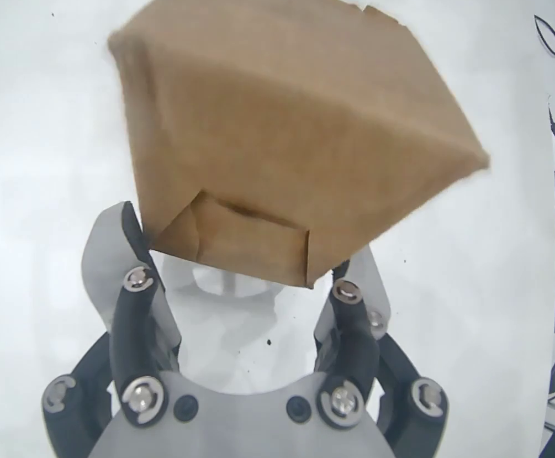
Camera-to-carton at (283, 120) range? No need to be exact. Write numbers in words.
Forty-nine millimetres
Tell me the distance from the camera to the surface at (204, 148). No need to be exact. Write numbers in words.
Fifty-five millimetres
Work out how far the surface at (27, 457) is from the camera's viewpoint. No need to be exact. Write numbers in words.
One hundred twelve millimetres
Taking 200 millimetres as the threshold, is the surface at (385, 344) beyond it from the camera?
No
Estimate the distance from the camera to the surface at (115, 274). No need to be exact. Write numbers in words.
Eighty millimetres
Work out how far the surface at (0, 14) is from the carton at (283, 120). No need to be exact. Write numbers in words.
Two hundred twelve millimetres
